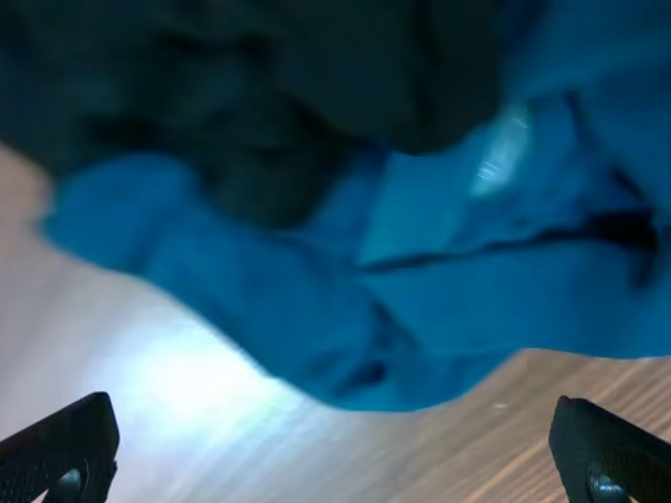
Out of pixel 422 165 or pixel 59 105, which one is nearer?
pixel 422 165

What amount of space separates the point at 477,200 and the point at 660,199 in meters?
0.069

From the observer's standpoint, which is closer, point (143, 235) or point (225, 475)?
point (143, 235)

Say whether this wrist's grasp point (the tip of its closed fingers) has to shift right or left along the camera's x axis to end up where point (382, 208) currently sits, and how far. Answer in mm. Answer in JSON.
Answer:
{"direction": "right", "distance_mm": 20}

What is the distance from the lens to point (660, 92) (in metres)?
0.171

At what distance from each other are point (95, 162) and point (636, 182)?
25.2 centimetres

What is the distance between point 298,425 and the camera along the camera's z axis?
10.71 inches

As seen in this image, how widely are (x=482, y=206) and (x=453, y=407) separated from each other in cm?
11.2

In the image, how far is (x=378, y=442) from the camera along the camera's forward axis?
25.8 cm

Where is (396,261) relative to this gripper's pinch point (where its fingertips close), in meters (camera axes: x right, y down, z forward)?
(0.027, -0.030, 0.120)

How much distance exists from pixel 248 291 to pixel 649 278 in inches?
7.42

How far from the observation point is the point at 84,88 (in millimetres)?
226

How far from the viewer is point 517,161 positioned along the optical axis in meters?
0.188

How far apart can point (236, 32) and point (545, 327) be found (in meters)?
0.179

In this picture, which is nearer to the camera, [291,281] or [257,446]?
[291,281]

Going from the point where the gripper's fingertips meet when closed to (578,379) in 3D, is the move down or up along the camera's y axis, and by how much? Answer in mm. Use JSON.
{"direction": "down", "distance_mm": 29}

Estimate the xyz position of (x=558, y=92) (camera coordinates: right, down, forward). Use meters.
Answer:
(0.089, -0.064, 0.179)

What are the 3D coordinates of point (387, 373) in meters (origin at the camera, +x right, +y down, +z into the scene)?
(0.027, 0.062, 0.231)

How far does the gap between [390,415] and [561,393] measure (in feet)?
0.294

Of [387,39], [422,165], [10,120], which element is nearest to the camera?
[387,39]

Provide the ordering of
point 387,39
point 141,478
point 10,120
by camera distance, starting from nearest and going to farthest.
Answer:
point 387,39, point 10,120, point 141,478

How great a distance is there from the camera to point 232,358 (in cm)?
27.7

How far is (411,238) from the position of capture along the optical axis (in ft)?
0.678

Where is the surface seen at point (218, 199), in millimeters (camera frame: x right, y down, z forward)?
(-56, -25, 221)

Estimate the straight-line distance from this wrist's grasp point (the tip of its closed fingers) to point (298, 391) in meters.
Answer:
0.181

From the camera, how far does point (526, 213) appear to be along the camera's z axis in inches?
7.75

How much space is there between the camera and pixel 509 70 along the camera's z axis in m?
0.174
